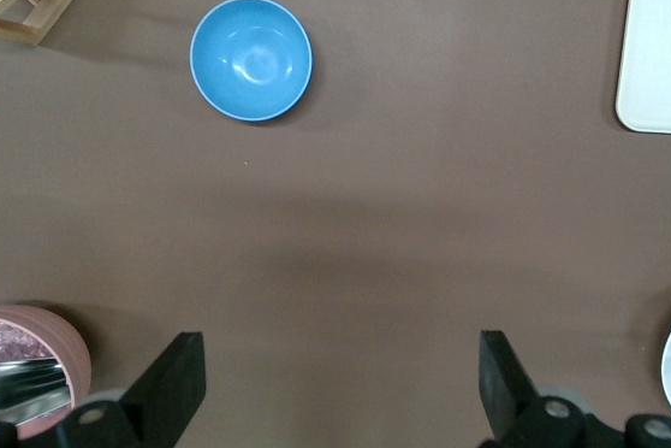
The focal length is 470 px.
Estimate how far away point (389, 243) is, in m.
0.59
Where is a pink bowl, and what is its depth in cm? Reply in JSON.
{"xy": [52, 330], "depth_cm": 53.2}
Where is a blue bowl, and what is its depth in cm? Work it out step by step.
Location: (250, 47)
Edge pixels: (190, 59), (312, 59)
Apparent size = 312 - 190 = 122 px
True size ≈ 13.4 cm
Distance = focal length × true size / apparent size = 470 × 13.4 / 122 = 51.6 cm
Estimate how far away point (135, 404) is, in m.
0.11
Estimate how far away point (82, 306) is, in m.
0.60
